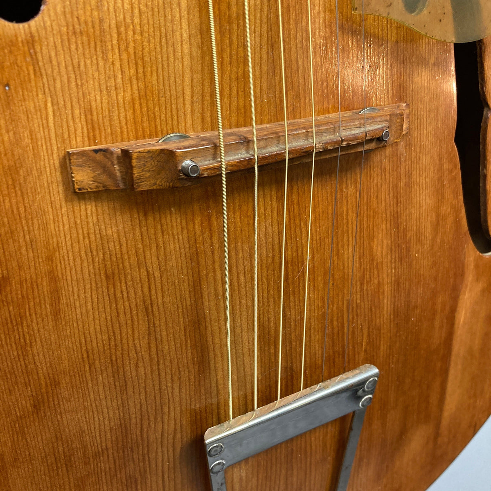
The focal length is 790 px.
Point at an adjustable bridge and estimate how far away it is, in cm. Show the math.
Location: (238, 150)
Edge pixels: (71, 174), (408, 123)
Size in pixels = √((408 - 71)² + (174 - 123)²) = 341 px
True size ≈ 14.3 cm
Distance = focal length × true size / size in pixels = 790 × 14.3 / 341 = 33.1 cm
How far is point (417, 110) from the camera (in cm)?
42.2
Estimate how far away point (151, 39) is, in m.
0.322
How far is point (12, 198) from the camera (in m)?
0.308
